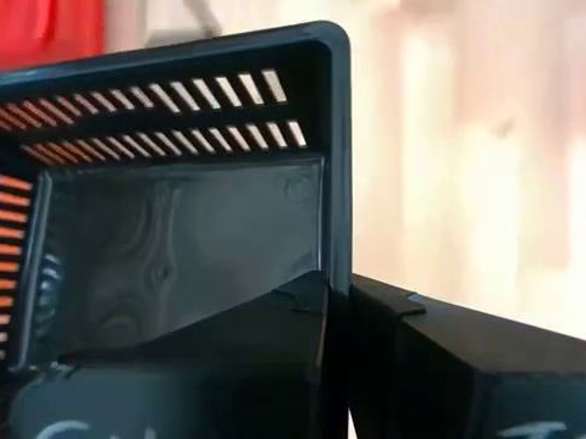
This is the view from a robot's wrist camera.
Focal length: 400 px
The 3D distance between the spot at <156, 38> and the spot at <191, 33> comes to 4.1 centimetres.
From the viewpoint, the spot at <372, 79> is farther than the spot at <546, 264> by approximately 5.6 centimetres.
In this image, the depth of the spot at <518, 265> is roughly 33.6 centimetres.
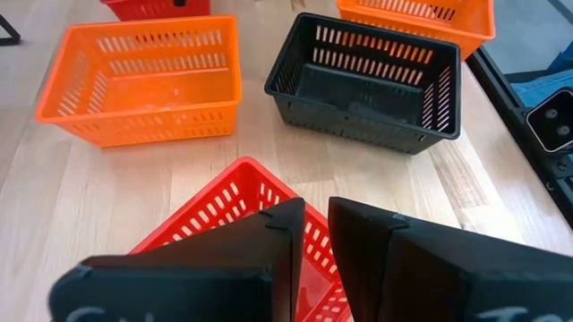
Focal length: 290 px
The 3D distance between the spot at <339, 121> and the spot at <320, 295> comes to 14.7 centimetres.
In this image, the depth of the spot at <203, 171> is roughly 27.2 centimetres.
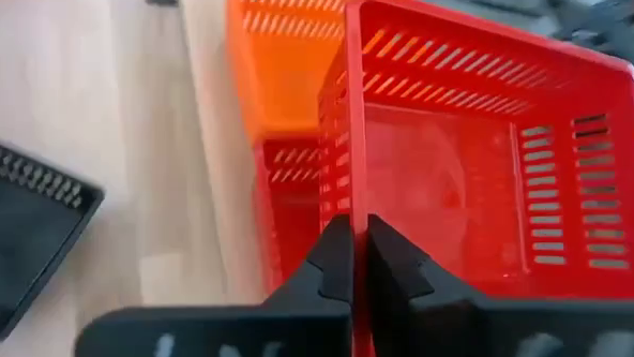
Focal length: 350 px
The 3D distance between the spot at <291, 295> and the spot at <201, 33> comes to 42.9 centimetres.
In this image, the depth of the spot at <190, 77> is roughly 39.4 centimetres.
